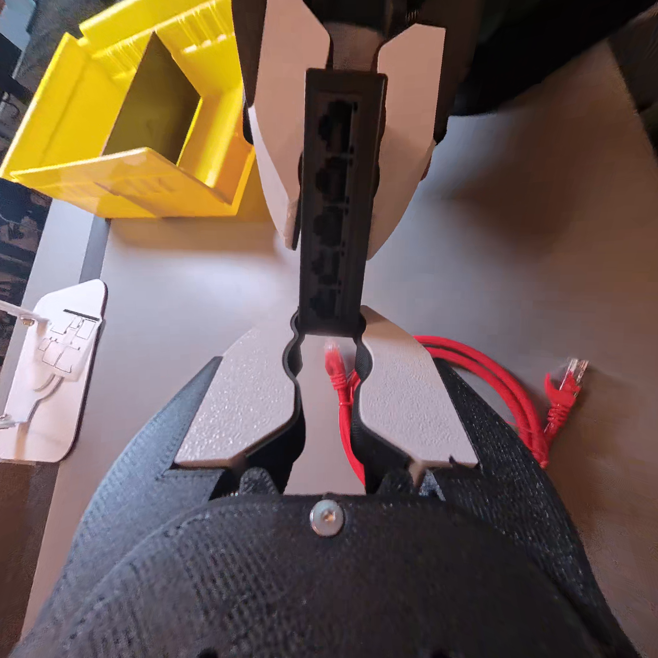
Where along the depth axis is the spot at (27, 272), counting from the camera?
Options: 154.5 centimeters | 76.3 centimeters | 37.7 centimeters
154.5 centimeters
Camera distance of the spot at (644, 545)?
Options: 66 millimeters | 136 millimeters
136 millimeters
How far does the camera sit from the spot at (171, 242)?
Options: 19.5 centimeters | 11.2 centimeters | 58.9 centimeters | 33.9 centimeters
33.9 centimeters
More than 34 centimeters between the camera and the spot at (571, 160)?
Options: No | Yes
No
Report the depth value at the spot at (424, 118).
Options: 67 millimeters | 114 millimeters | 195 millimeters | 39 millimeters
114 millimeters
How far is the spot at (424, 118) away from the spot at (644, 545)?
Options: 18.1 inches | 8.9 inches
8.9 inches
